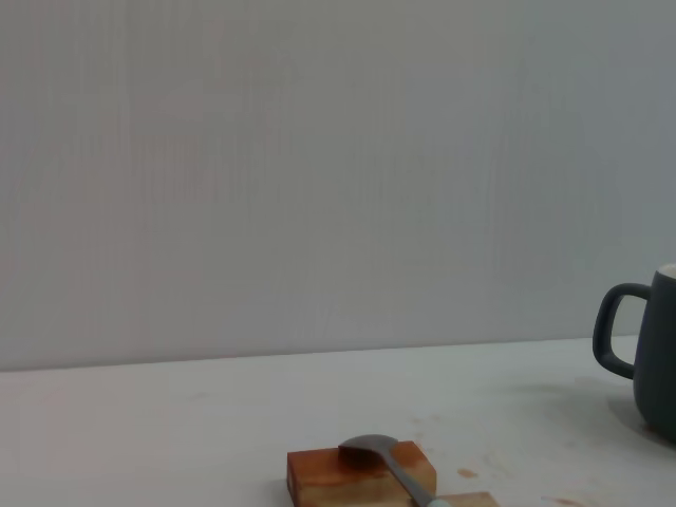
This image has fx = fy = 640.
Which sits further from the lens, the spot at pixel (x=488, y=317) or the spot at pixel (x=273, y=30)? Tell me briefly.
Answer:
The spot at pixel (x=488, y=317), I'd say.
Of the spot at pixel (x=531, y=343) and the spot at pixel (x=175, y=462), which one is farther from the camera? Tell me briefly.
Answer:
The spot at pixel (x=531, y=343) is the farther one.
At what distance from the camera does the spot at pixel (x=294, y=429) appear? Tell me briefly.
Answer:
Its depth is about 37.7 cm.
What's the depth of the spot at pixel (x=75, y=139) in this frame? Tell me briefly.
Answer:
Maybe 43.6 cm.
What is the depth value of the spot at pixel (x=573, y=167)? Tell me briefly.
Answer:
I'd estimate 52.4 cm.
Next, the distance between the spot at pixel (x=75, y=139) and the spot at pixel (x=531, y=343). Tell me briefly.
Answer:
The distance is about 38.6 cm.
